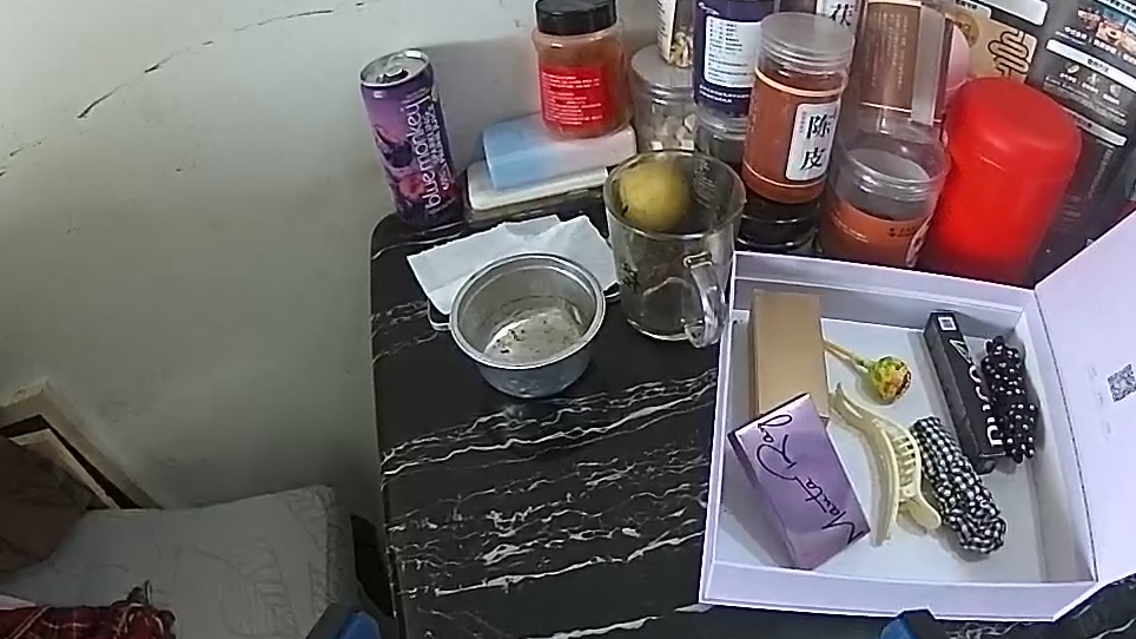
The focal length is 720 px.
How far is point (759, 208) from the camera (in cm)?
46.7
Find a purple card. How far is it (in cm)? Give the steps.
Location: (786, 449)
Edges: (767, 414), (837, 550)
Size in the image = sqrt((837 - 767)^2 + (550 - 414)^2) = 153 px
Actual size: about 8.8 cm
Depth = focal length * actual size / size in the image = 720 * 8.8 / 153 = 41.4 cm
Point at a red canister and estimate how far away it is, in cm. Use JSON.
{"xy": [1015, 146], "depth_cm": 40.8}
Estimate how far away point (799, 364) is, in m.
0.437
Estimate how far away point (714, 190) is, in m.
0.474
